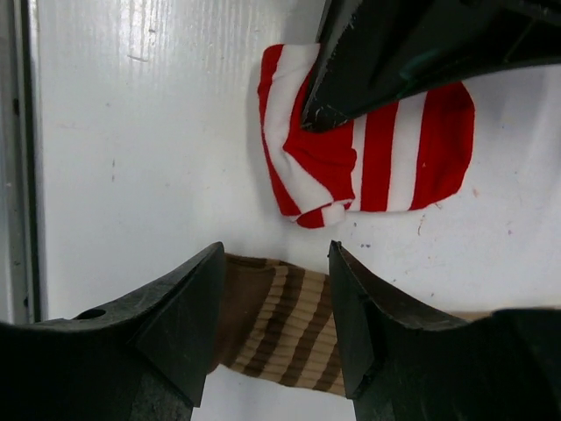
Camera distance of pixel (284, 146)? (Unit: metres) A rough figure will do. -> 0.16 metres or so.
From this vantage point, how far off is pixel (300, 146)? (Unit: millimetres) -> Roughly 159 millimetres from the viewpoint.
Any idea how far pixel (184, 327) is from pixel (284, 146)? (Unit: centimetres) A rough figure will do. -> Roughly 9 centimetres.
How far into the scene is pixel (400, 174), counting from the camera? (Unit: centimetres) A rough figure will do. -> Approximately 20 centimetres.
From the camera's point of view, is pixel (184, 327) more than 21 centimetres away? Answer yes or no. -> No.
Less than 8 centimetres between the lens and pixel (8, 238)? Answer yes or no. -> No.
